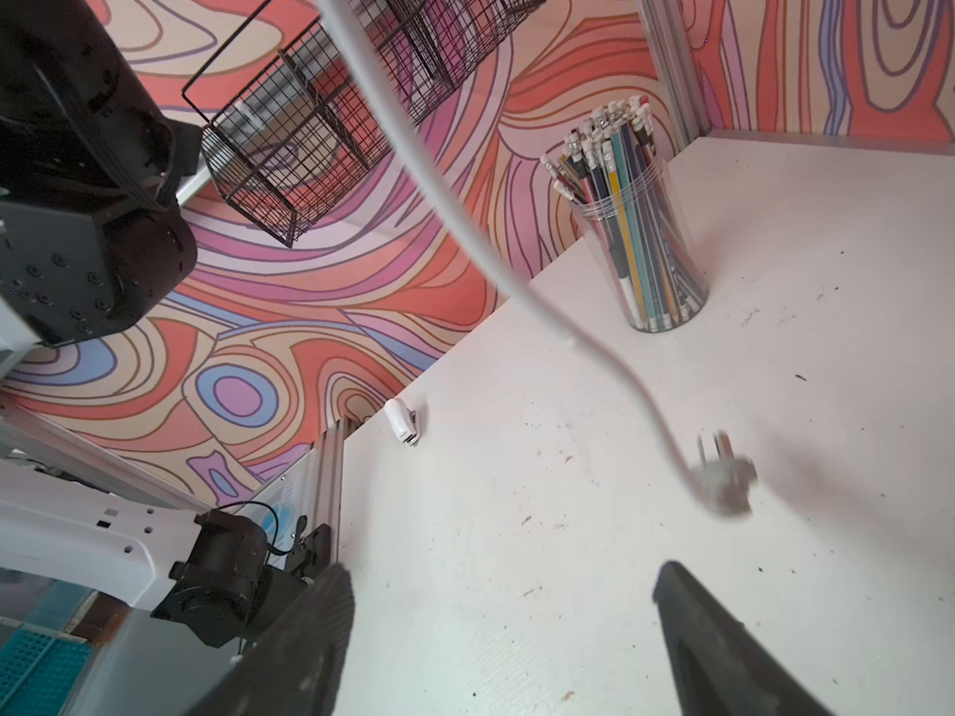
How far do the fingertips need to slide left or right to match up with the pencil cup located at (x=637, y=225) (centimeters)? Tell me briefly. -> I'd say 11.2 cm to the right.
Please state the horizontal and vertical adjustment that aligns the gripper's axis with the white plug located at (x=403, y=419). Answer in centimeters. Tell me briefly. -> Shift 13.2 cm to the left and 21.2 cm down.
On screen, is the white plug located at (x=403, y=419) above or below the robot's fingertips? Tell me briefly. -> In the shot, the white plug located at (x=403, y=419) is above the robot's fingertips.
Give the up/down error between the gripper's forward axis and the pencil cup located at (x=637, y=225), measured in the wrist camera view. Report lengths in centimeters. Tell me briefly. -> Go 3.0 cm up.
